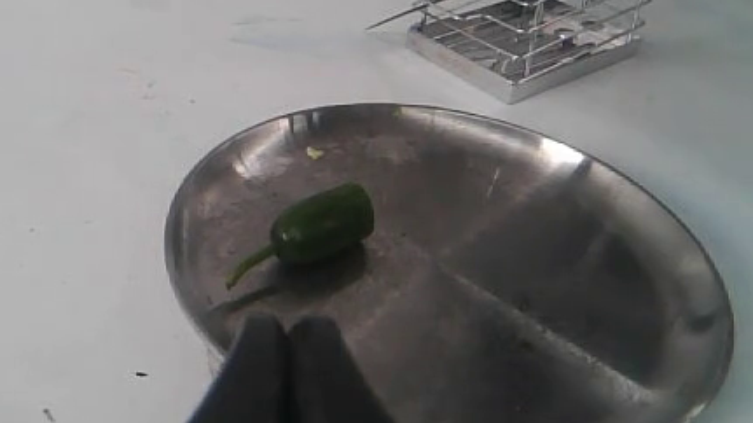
Query: What lateral correction lines the TCP up with the chilli at (x=322, y=222) (centimeters)? Reply in plain English.
Result: Close to 1.9 cm to the right.
Query: How much farther forward along the gripper's pointing direction is the chilli at (x=322, y=222) than the fingertips (centimeters)? Reply in plain English.
Result: 25.6 cm from the fingertips.
